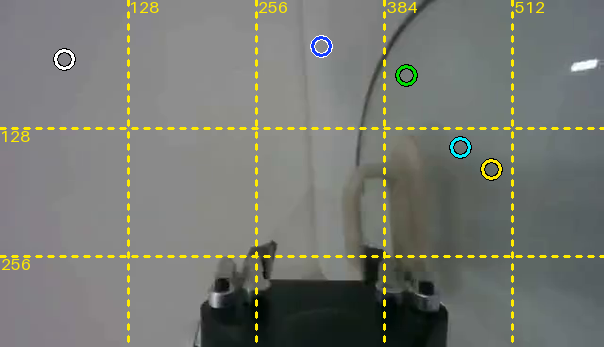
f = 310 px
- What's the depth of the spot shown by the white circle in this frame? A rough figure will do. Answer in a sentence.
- From where the picture was taken, the spot shown by the white circle is about 467 mm away.
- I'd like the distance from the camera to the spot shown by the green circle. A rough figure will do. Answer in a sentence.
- The spot shown by the green circle is at a depth of 234 mm.
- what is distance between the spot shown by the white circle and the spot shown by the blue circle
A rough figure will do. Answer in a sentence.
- The Euclidean distance from the spot shown by the white circle to the spot shown by the blue circle measures 387 mm.
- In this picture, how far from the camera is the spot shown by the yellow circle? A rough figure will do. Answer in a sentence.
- The camera depth at the spot shown by the yellow circle is 170 mm.
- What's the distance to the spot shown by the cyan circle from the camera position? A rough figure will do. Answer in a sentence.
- The distance between the lens and the spot shown by the cyan circle is 191 mm.
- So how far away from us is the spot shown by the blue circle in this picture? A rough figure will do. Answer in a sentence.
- Measured from the camera, the spot shown by the blue circle is 430 mm away.
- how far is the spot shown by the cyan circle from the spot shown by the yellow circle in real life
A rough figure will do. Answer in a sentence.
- Taking depth into account, the spot shown by the yellow circle and the spot shown by the cyan circle are 26 mm apart.
